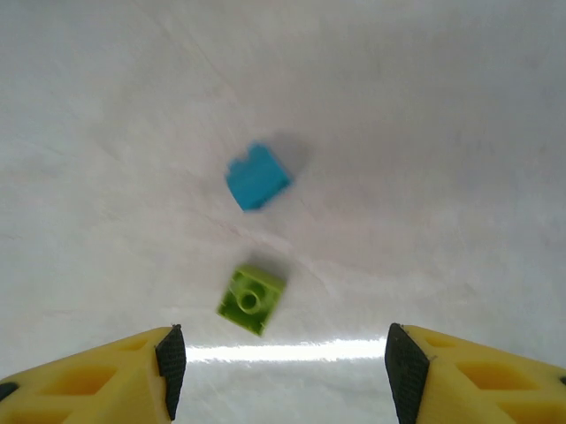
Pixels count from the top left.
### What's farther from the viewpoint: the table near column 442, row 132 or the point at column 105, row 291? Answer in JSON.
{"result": "point at column 105, row 291"}

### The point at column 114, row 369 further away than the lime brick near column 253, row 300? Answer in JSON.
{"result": false}

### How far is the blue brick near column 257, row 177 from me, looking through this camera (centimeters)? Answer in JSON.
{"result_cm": 19.7}

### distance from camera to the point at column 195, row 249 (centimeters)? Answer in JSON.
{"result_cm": 23.7}

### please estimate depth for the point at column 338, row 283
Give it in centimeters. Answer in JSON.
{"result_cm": 21.8}

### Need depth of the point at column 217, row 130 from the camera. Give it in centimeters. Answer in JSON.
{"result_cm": 23.1}

